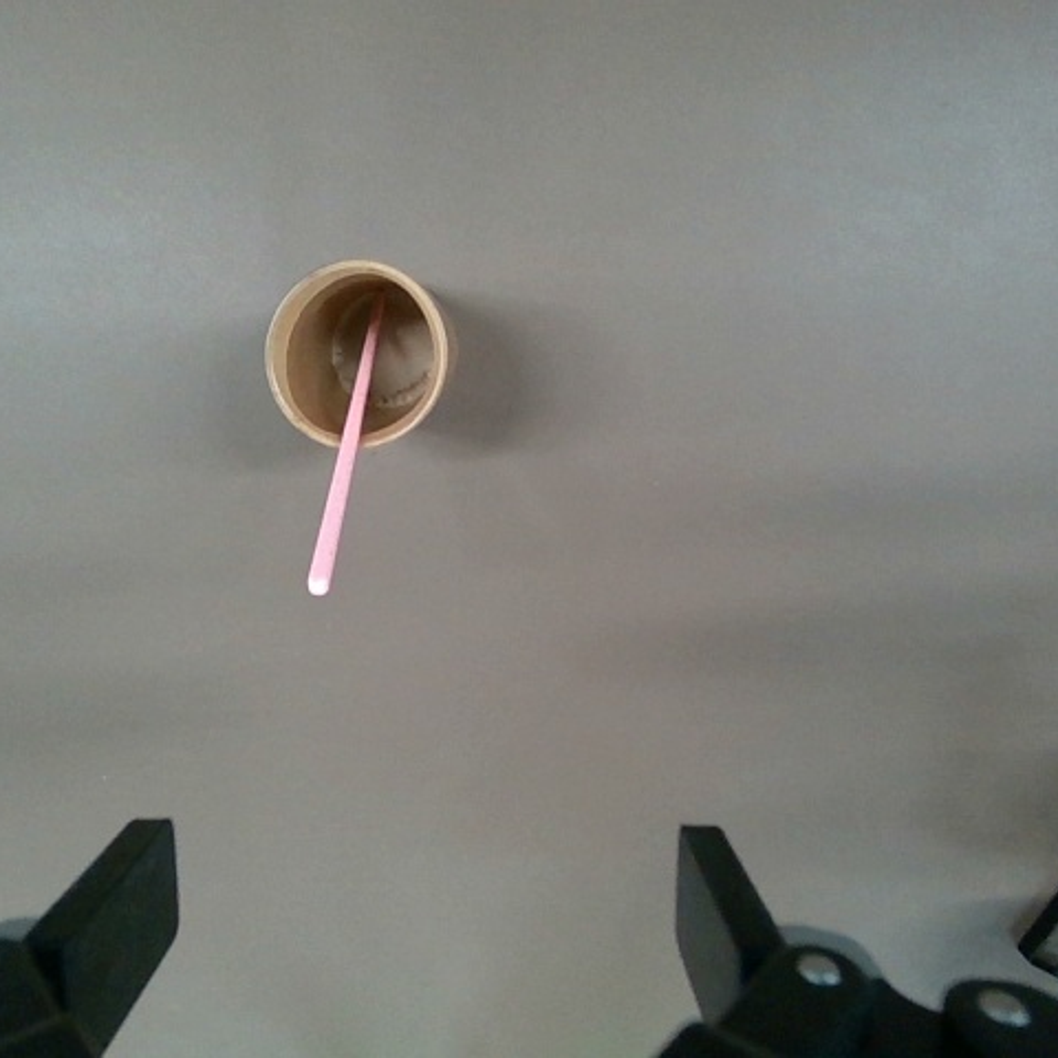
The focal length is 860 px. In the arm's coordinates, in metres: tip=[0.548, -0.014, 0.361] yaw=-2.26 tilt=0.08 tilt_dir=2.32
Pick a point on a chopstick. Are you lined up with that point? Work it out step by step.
Chopstick: pixel (342, 474)
Spot straight below the gripper: (473, 512)
Error right in the image: about -0.050 m
Error up in the image: about 0.045 m
Image right, in the arm's axes = (cos(yaw), sin(yaw)) = (cos(-2.26), sin(-2.26)) = (-0.636, -0.772)
Image up, in the arm's axes = (-sin(yaw), cos(yaw)) = (0.772, -0.636)
Move = error right * image right + error up * image up = -0.050 * (-0.636, -0.772) + 0.045 * (0.772, -0.636) = (0.067, 0.010) m
New position = tip + move = (0.548, -0.014) + (0.067, 0.010) = (0.615, -0.004) m
Length of the move = sqrt(0.067^2 + 0.010^2) = 0.068 m
Lined up (within 0.02 m)? 0.068 >= 0.02, so no
